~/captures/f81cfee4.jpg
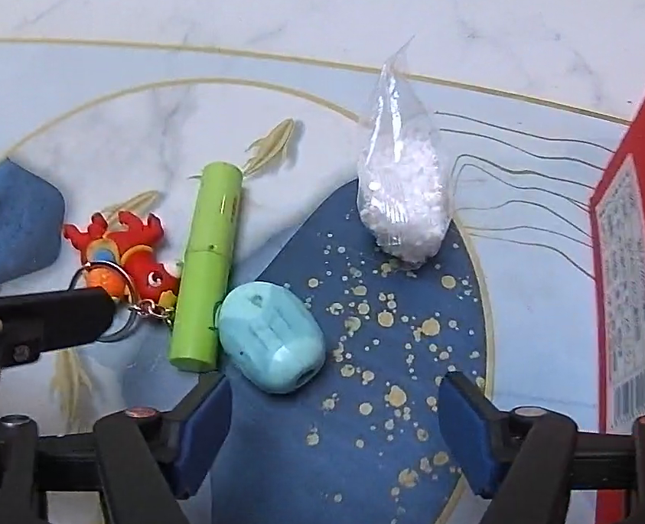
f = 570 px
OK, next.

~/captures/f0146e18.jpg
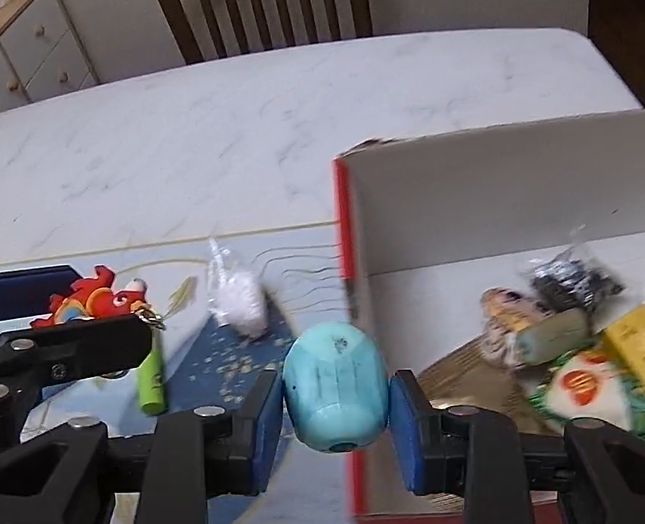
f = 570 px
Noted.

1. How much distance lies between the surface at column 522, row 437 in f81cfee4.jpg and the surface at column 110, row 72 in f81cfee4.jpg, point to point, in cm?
26.5 centimeters.
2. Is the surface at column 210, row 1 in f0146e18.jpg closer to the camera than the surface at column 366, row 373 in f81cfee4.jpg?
No.
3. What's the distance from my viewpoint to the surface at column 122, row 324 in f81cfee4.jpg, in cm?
20.6 centimeters.
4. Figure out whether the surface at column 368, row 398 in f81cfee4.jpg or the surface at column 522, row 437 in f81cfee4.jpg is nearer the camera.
The surface at column 522, row 437 in f81cfee4.jpg.
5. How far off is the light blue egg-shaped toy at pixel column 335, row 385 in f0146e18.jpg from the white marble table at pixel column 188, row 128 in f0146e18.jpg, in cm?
49.8 centimeters.
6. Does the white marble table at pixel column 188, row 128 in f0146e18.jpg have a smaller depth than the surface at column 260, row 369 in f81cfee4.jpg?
No.
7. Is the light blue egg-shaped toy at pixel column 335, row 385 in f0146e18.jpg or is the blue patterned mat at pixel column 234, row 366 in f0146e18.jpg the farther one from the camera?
The blue patterned mat.
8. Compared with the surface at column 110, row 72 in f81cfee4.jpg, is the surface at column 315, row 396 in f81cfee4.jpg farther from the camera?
No.
